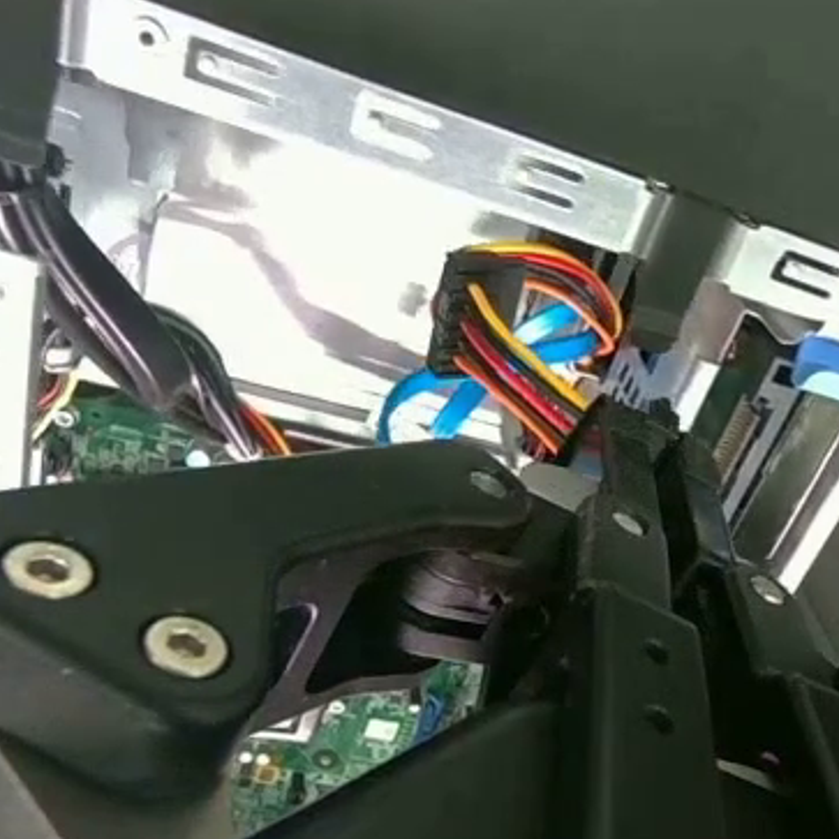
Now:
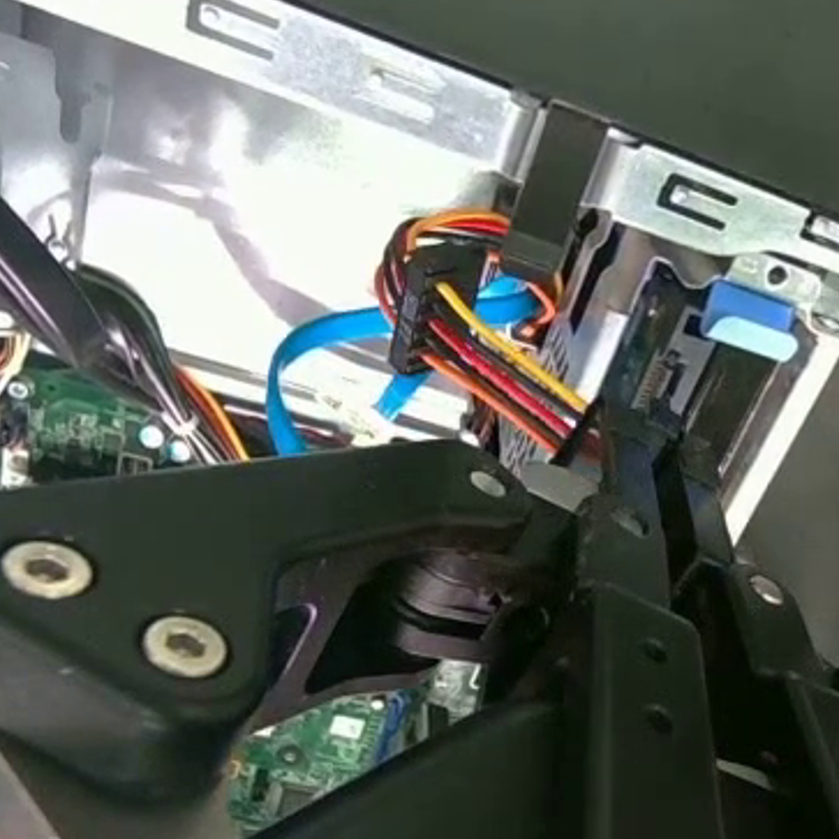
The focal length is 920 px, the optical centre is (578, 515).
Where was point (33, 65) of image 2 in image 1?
[102, 113]
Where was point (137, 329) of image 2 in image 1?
[202, 362]
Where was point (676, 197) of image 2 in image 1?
[788, 271]
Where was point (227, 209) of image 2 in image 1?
[262, 236]
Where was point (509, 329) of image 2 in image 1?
[575, 362]
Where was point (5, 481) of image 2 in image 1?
hidden
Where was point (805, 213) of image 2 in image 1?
out of view
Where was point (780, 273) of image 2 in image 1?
out of view
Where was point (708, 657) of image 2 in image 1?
on the gripper
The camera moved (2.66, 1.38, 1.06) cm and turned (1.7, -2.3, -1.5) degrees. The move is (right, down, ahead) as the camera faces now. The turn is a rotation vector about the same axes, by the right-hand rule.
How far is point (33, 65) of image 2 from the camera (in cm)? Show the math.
Match in image 1: (102, 113)
Lens distortion: too large to triangulate
Estimated depth ≈ 21.5 cm
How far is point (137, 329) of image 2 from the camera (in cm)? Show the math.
Match in image 1: (202, 362)
Lens distortion: small
With the camera's turn undone = (202, 362) rotated by (-1.7, 2.3, 1.5) degrees = (250, 383)
Disparity in x = 250 - 137 = 113 px
Pixels from centre = 250 - 578 = -328 px
Depth = (focal length × move right - pixels from centre × move ahead) / disparity = (920 × 2.66 - (-328) × 1.06) / 113 = (2447.2 - (-347.68)) / 113 = 2794.88 / 113 = 24.7 cm
